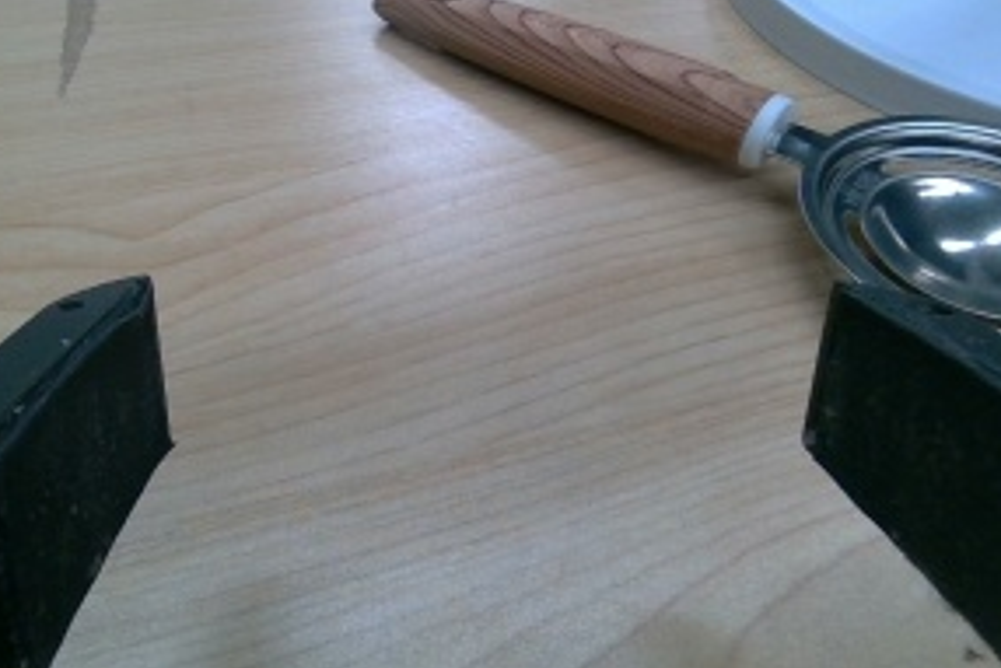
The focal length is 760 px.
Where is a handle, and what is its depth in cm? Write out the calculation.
Position in the image: (642, 85)
Edge pixels: (567, 101), (594, 29)
Apparent size = √((594 - 567)² + (101 - 29)²) = 77 px
True size ≈ 1.9 cm
Distance = focal length × true size / apparent size = 760 × 1.9 / 77 = 18.8 cm
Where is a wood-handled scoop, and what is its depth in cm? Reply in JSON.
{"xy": [964, 211], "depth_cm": 15.7}
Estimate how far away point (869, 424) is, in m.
0.09
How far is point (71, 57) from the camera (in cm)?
22.5
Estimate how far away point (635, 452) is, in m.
0.13
